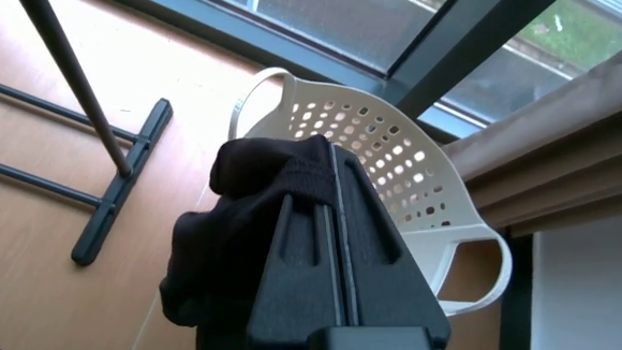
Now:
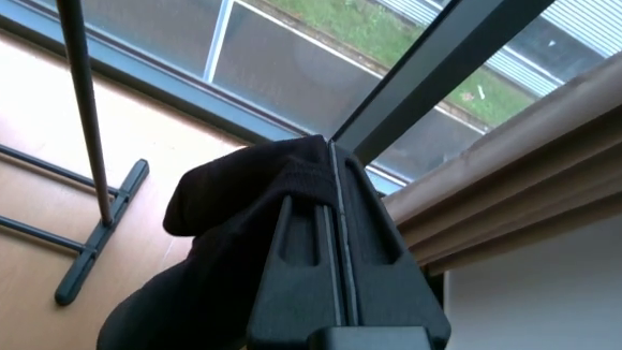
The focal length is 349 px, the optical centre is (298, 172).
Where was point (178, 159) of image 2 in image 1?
[206, 98]
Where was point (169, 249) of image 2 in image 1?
[200, 201]
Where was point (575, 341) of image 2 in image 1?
out of view
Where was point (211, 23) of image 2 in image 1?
out of view
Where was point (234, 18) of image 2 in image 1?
out of view
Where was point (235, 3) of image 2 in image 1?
out of view
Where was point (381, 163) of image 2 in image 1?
[452, 99]
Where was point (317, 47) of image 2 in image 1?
out of view
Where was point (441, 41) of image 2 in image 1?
out of view
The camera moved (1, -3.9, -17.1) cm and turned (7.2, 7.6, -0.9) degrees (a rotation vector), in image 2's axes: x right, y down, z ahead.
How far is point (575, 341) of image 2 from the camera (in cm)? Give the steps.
Same point in image 1: out of view, so can't triangulate
Estimated depth ≈ 72.7 cm
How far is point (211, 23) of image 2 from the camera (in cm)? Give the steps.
Same point in image 1: out of view, so can't triangulate
Estimated depth ≈ 90.5 cm
